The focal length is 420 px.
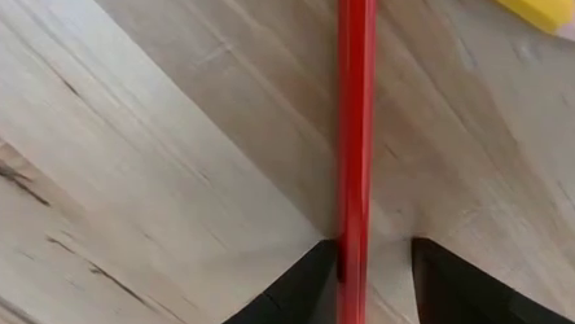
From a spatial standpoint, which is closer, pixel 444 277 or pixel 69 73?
pixel 444 277

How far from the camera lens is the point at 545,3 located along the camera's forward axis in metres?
0.07

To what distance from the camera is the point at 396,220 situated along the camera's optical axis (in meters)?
0.10

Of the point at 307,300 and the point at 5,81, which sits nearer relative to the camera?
the point at 307,300

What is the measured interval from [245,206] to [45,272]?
0.211ft

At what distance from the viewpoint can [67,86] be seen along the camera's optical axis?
0.344ft

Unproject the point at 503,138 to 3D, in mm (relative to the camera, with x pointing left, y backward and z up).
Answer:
(-49, -90, 6)

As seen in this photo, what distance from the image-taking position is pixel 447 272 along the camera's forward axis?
7.9cm

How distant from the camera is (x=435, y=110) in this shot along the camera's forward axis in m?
0.09

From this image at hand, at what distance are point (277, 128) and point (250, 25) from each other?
0.076 ft

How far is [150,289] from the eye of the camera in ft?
0.40

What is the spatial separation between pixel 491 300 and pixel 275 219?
0.186 ft

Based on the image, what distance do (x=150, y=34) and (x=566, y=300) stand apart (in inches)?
4.78

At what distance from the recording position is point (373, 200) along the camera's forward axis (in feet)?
0.33

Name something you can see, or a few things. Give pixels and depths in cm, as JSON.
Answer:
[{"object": "red pencil", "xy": [355, 105], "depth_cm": 9.1}]

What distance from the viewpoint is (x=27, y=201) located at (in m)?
0.12

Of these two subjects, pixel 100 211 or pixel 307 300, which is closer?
pixel 307 300

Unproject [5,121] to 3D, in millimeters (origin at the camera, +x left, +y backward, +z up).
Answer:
(67, -111, 10)
